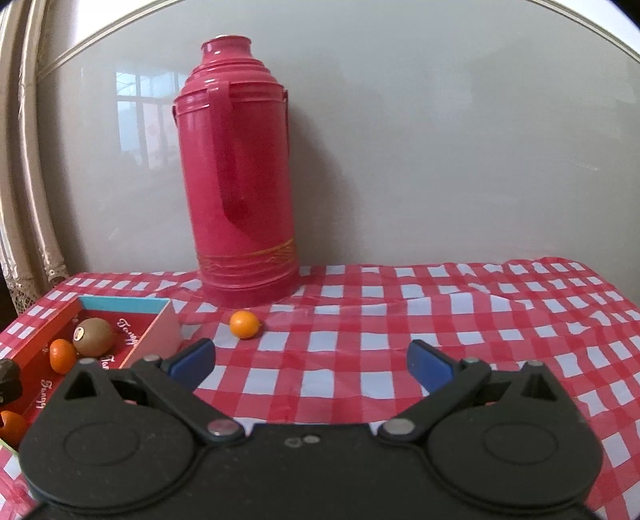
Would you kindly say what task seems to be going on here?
The gripper seems to be handling small fruit, perhaps moving it into or out of the box.
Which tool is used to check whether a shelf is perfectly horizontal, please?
A spirit level
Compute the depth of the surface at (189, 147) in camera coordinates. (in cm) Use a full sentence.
The z-distance from the camera to the surface at (189, 147) is 31.8 cm.
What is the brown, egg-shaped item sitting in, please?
An open box
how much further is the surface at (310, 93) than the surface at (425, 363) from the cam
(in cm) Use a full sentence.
The extra depth of the surface at (310, 93) over the surface at (425, 363) is 29.6 cm.
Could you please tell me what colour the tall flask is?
Pinkish red
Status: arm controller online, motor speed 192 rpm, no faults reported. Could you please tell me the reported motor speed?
The reported motor speed is 192 rpm.
